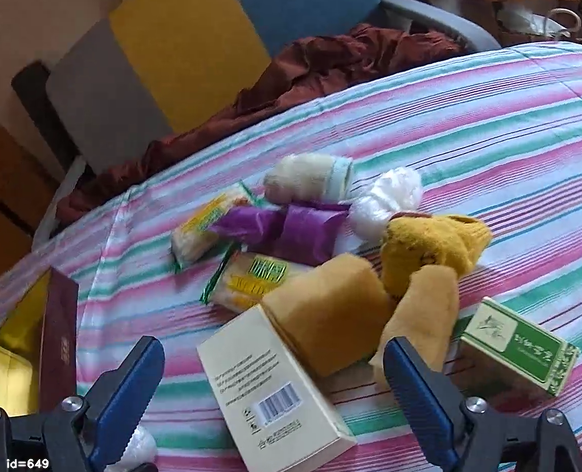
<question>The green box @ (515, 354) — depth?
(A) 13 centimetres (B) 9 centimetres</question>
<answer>(A)</answer>
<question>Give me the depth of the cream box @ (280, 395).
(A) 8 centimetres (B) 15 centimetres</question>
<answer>(B)</answer>
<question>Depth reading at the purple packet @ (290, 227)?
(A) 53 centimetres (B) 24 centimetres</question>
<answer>(B)</answer>
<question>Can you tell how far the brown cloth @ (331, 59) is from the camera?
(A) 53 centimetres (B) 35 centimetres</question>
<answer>(A)</answer>
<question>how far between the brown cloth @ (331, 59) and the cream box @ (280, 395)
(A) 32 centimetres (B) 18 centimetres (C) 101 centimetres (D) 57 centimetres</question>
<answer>(D)</answer>
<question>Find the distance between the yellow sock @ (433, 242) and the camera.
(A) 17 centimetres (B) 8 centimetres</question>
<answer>(A)</answer>
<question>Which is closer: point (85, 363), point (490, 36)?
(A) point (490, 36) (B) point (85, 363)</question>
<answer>(B)</answer>
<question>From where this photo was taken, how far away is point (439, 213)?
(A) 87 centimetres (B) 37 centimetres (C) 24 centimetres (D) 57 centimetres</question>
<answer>(C)</answer>
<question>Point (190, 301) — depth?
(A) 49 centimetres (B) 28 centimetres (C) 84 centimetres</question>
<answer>(B)</answer>
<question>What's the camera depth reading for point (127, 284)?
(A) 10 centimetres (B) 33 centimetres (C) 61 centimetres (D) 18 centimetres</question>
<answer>(B)</answer>
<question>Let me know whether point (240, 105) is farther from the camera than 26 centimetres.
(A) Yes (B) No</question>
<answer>(A)</answer>
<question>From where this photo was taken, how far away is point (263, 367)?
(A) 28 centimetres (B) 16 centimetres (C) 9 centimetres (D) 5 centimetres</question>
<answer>(B)</answer>
